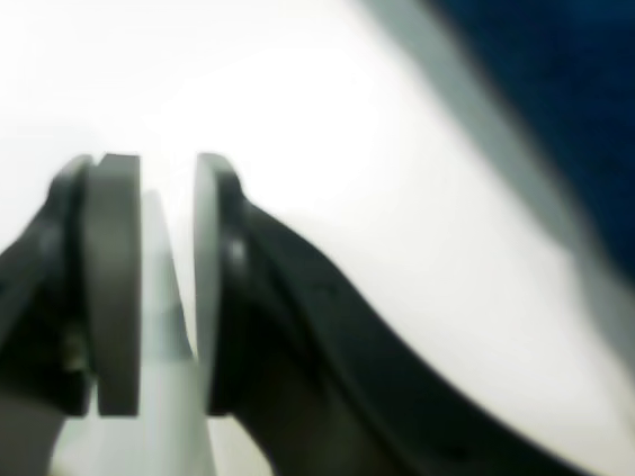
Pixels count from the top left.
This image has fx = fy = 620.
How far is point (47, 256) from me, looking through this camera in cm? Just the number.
8.2
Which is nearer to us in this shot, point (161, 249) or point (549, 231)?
point (161, 249)
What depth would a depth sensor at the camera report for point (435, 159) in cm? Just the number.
16.3
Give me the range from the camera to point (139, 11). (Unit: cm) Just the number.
14.1
